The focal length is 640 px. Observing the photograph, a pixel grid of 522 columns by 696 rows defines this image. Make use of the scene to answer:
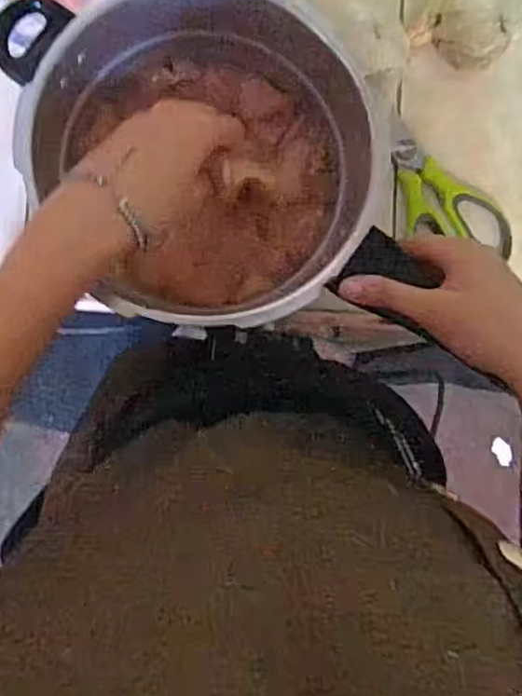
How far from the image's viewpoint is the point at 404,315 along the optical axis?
38.3 cm

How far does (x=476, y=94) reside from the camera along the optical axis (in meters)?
0.517

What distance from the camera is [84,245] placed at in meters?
0.296

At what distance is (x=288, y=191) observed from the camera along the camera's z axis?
47.4 cm

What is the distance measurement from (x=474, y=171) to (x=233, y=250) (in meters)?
0.217

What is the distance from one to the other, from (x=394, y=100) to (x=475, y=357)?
23.7 cm

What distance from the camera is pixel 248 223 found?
0.465 metres

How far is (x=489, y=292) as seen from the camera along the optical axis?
0.378m

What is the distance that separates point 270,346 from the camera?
508 mm

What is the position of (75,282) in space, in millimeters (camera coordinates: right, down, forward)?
(-92, -34, 303)

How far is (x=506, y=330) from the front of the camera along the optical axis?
373 millimetres

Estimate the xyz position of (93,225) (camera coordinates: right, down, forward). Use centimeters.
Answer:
(-8.1, -6.1, 29.5)

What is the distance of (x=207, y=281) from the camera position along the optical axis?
1.524 feet

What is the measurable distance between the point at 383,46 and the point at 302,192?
135mm

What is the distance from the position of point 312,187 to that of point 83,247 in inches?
9.00

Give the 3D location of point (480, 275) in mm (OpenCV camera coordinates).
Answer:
(126, -46, 382)
